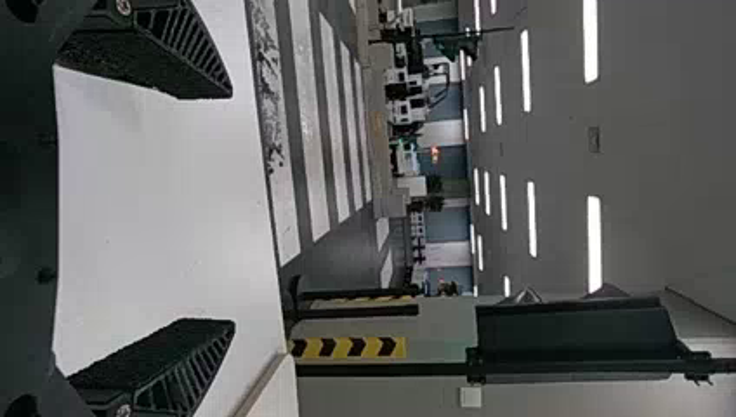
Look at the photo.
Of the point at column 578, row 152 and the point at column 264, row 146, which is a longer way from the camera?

The point at column 578, row 152

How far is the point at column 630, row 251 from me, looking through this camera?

Approx. 10.6 feet

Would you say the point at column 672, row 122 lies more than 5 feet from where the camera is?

Yes

